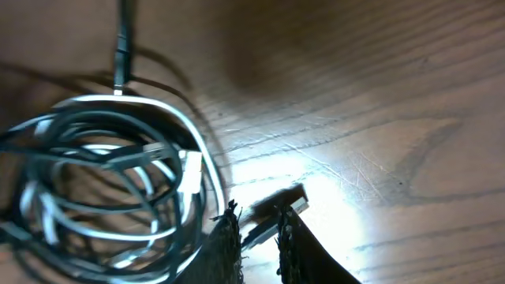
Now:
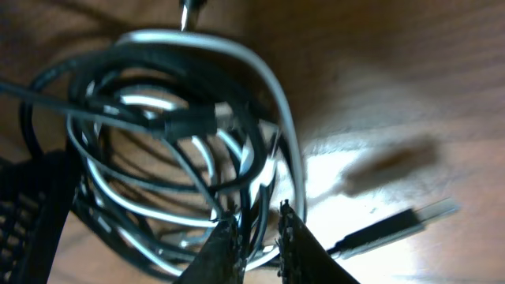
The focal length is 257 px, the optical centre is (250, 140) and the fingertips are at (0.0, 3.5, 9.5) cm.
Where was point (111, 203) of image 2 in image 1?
[63, 232]
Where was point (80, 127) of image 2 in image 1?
[43, 167]
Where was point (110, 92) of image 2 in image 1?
[68, 139]
